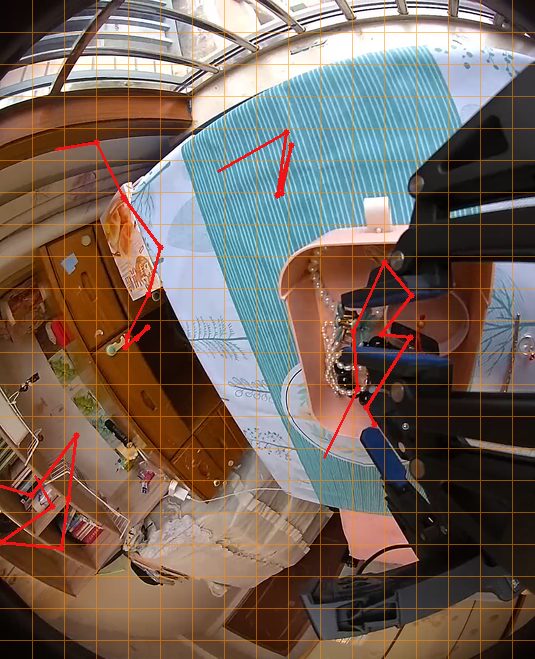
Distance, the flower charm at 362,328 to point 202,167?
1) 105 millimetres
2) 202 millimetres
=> 2
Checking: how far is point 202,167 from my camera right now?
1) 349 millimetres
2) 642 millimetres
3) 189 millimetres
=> 3
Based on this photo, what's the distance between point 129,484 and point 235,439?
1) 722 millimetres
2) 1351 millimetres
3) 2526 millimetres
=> 1
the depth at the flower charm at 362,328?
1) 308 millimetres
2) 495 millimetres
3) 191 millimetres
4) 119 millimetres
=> 3
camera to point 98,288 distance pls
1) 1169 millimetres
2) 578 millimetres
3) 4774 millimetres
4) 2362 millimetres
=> 2
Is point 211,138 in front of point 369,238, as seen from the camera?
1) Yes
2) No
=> 2
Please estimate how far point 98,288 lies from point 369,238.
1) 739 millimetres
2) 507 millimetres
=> 1
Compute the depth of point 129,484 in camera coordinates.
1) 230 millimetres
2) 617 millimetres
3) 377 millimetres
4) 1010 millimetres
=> 4
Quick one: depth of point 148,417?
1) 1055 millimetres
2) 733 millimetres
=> 2
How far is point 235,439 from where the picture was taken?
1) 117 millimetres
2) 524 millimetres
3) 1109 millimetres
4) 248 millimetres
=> 3
